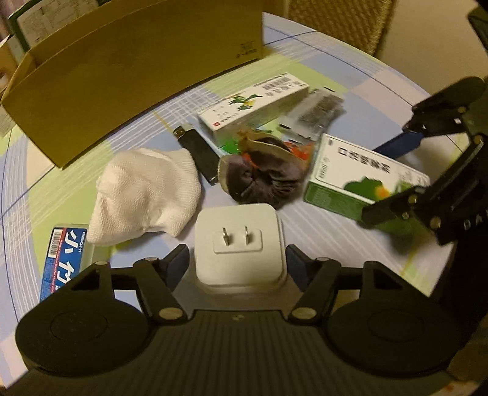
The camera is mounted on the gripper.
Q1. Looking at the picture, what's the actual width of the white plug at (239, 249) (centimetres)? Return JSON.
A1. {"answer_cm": 5.6}

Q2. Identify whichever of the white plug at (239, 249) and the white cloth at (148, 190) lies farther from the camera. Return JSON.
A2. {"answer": "white cloth"}

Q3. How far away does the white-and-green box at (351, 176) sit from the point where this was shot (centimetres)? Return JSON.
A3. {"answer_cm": 16.3}

